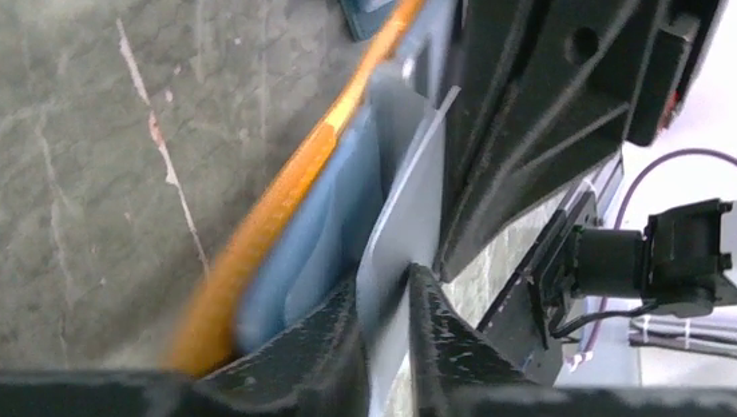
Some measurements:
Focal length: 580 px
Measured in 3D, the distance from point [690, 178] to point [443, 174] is 26.7 inches.
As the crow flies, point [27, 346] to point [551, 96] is 5.9 inches.
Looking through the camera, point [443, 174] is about 6.6 inches away.
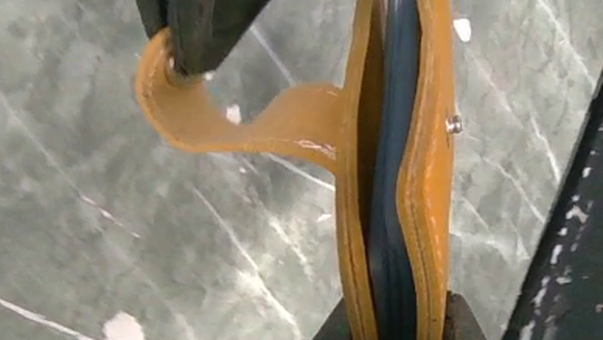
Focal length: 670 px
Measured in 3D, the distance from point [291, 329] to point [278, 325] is 0.2 inches.
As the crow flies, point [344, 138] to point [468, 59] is 7.4 inches.
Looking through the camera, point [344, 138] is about 4.1 inches away.
